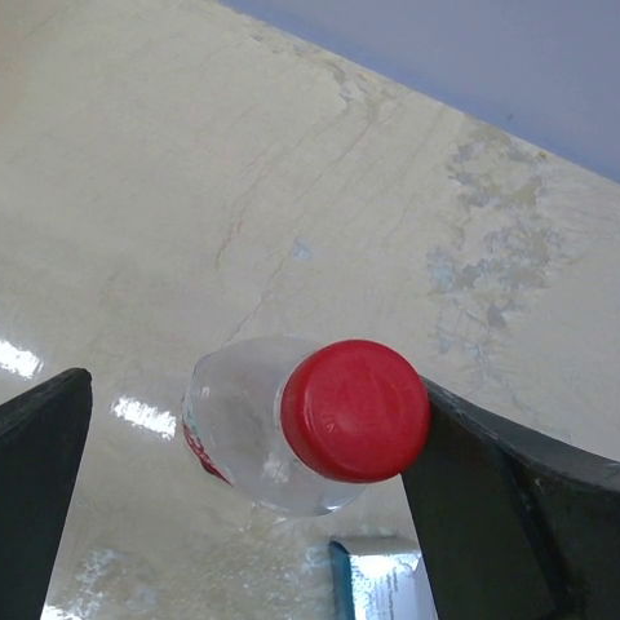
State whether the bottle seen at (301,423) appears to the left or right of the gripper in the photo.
Right
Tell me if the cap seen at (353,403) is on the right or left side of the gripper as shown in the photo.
Right
